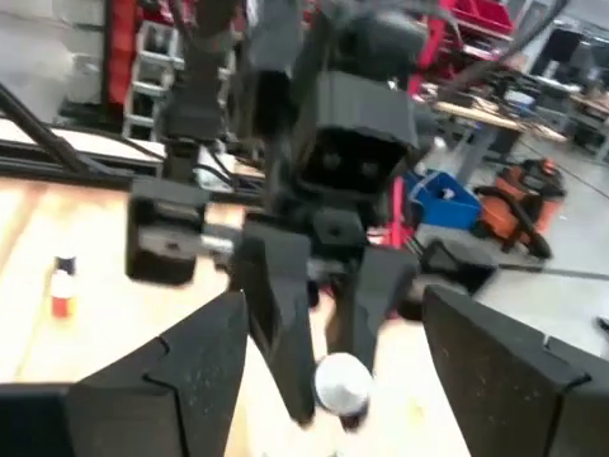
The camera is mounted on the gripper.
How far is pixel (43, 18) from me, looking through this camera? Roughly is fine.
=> 3.18 m.
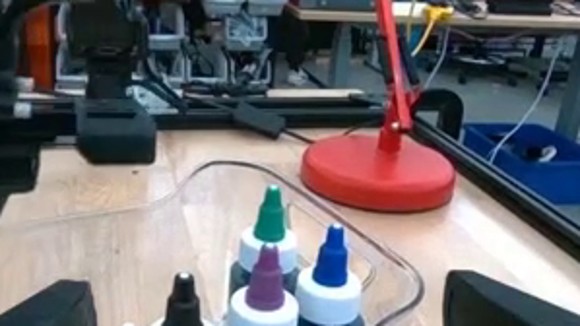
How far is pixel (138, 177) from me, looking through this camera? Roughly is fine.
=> 0.60 m.
